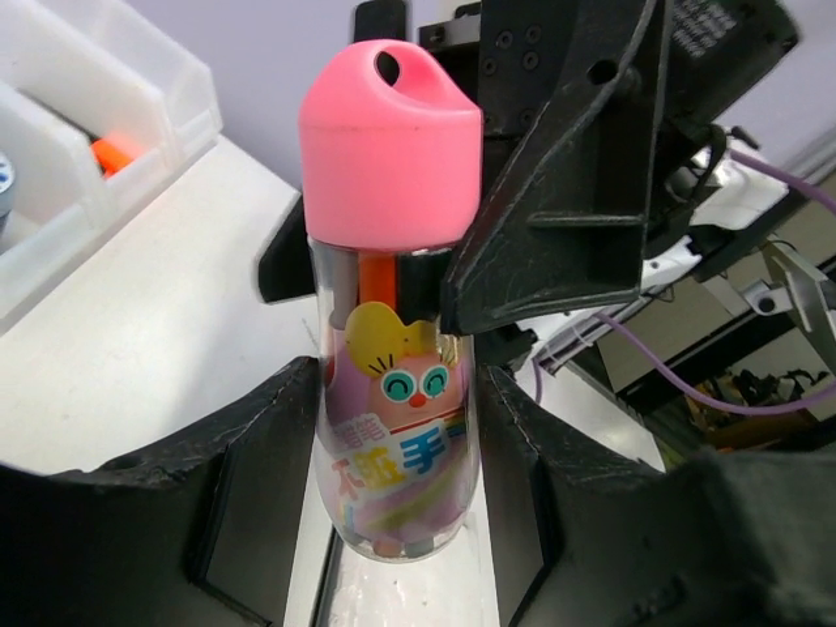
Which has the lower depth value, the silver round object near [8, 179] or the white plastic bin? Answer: The silver round object
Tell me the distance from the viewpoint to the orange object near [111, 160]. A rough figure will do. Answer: ~46 centimeters
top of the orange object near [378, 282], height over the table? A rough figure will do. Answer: ~27 centimeters
